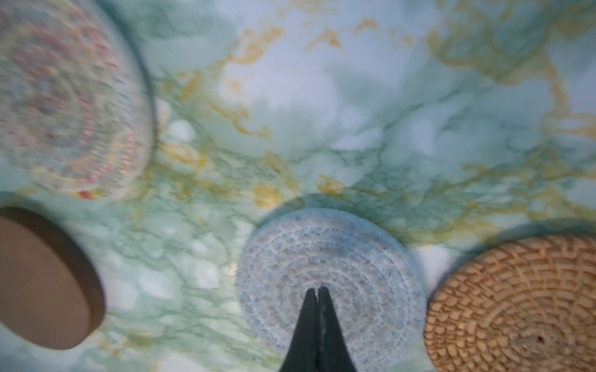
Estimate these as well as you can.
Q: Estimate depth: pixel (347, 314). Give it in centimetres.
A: 11.6 centimetres
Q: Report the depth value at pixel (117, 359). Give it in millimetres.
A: 168 millimetres
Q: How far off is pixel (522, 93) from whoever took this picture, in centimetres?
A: 8.2 centimetres
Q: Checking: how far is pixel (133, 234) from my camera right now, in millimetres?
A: 125 millimetres
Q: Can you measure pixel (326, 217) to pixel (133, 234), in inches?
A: 4.6 inches
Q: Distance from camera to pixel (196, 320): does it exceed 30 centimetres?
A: Nope
